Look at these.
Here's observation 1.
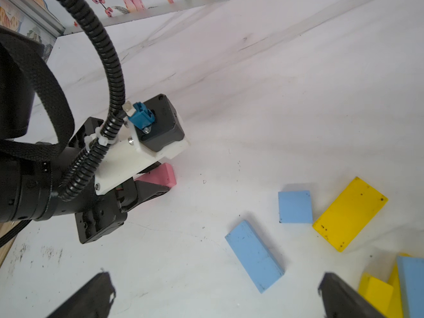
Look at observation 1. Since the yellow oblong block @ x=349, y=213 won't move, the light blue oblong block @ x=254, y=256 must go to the right in the image to meet it.
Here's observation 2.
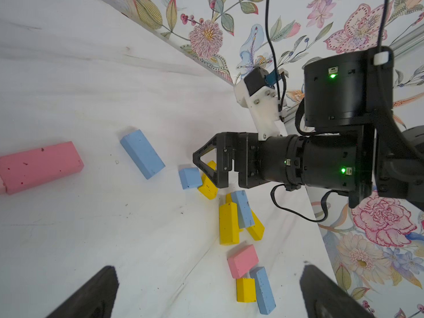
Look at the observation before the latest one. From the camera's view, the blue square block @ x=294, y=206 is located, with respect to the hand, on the right.
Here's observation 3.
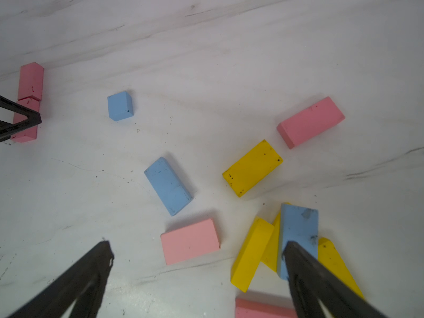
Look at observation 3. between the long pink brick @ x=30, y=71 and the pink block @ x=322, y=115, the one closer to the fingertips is the pink block.
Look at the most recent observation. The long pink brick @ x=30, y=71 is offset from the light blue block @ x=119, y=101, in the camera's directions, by 0.161 m to the left, 0.056 m up and 0.041 m forward.
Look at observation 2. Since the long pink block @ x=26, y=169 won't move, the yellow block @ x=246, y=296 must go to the left in the image to meet it.
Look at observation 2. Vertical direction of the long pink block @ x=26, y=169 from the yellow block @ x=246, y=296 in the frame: up
